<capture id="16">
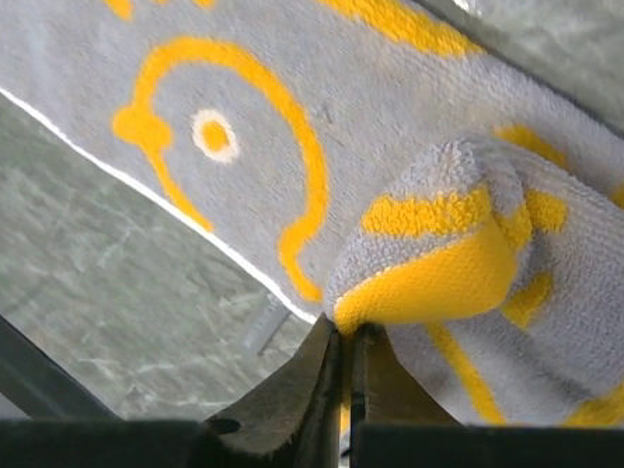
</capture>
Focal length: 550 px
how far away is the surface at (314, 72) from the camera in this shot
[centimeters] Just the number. 15.6
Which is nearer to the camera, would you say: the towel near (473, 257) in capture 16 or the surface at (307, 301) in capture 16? towel near (473, 257) in capture 16
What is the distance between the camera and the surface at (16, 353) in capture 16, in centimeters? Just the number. 42.7
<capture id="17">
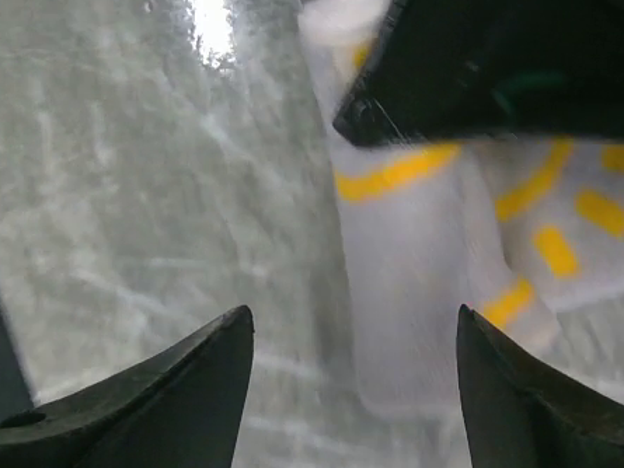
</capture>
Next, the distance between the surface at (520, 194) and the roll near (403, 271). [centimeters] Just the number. 5.4
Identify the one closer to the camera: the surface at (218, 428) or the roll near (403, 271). surface at (218, 428)
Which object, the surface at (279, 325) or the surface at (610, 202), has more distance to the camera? surface at (279, 325)
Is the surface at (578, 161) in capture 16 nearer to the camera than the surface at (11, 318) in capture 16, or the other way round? surface at (578, 161) in capture 16
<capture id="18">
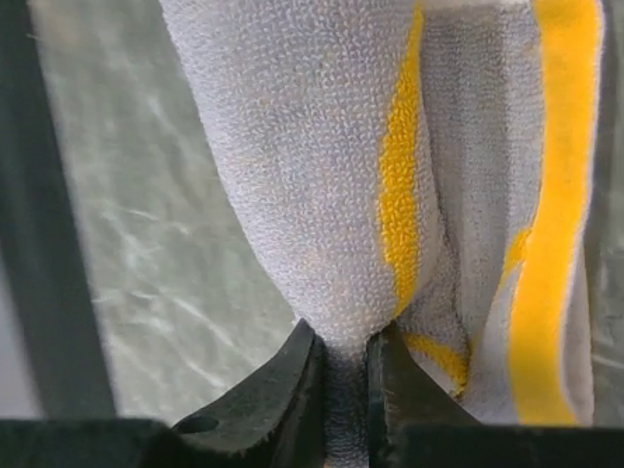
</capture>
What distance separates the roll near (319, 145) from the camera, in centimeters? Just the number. 11.1
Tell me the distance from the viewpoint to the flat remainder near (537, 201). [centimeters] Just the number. 11.5
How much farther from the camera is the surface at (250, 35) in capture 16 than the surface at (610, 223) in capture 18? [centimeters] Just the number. 4.0
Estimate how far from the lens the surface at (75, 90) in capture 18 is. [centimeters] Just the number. 28.2
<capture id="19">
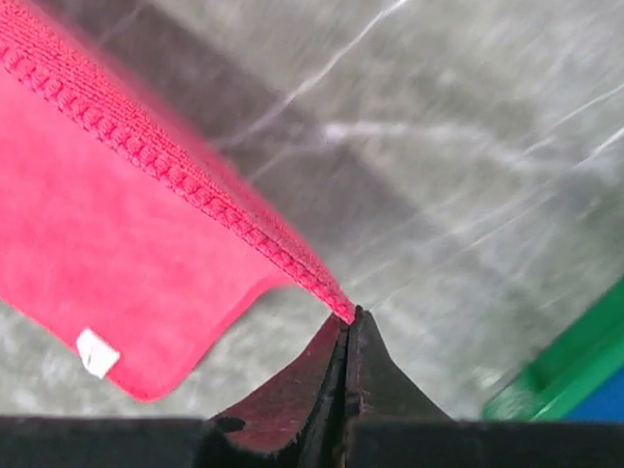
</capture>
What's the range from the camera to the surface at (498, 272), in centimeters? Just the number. 29.7
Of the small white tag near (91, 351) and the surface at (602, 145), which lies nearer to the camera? surface at (602, 145)
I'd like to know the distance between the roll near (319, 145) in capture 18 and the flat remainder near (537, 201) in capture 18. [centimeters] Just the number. 4.8
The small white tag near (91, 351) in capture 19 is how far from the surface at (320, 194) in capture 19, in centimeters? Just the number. 16.8
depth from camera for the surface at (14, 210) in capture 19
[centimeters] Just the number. 31.7
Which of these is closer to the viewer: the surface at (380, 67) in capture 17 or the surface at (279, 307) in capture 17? surface at (380, 67) in capture 17
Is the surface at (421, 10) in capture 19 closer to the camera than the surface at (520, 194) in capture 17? nope
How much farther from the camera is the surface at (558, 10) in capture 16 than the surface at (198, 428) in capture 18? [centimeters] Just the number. 4.7
